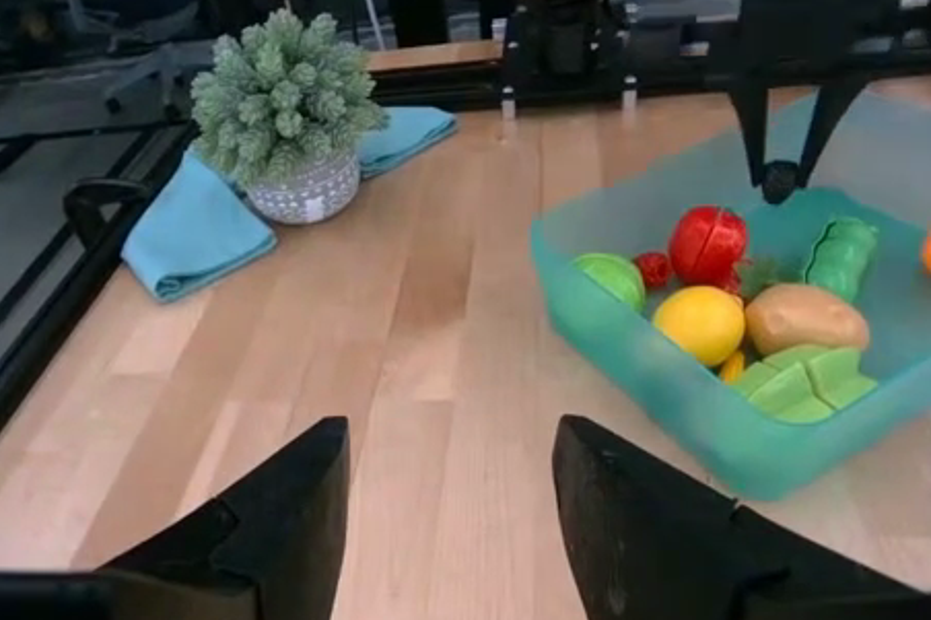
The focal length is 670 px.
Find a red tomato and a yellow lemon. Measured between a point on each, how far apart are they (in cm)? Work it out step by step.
Red tomato: at (705, 248), depth: about 39.1 cm
Yellow lemon: at (701, 314), depth: about 34.1 cm
Gap in the image plane: about 4.8 cm
Depth gap = 39.1 - 34.1 = 5.0 cm
Distance = sqrt(gap in the image plane^2 + depth gap^2) = sqrt(4.8^2 + 5.0^2) = 6.9 cm
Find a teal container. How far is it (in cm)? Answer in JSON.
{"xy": [907, 161], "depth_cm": 41.2}
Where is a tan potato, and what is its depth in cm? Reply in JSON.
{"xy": [798, 314], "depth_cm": 33.5}
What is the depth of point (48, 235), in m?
2.274
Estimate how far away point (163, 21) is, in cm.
290.2
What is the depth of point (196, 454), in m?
0.381
